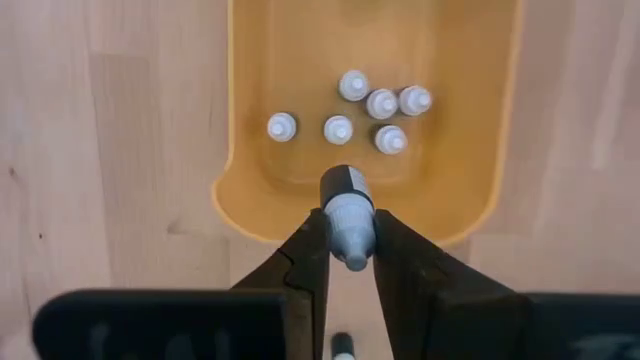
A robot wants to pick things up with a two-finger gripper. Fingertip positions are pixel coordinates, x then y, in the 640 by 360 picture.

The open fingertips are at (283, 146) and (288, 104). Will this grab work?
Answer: Yes

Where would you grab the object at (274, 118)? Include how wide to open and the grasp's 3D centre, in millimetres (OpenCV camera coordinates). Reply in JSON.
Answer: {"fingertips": [[277, 97], [293, 153]], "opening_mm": 38, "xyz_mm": [-22, -36, 216]}

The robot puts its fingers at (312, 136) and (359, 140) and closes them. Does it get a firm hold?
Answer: Yes

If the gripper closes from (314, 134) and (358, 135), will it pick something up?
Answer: Yes

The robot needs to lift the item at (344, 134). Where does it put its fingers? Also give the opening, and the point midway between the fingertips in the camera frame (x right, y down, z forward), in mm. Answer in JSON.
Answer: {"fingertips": [[315, 133], [357, 130]], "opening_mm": 29, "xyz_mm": [12, -32, 221]}

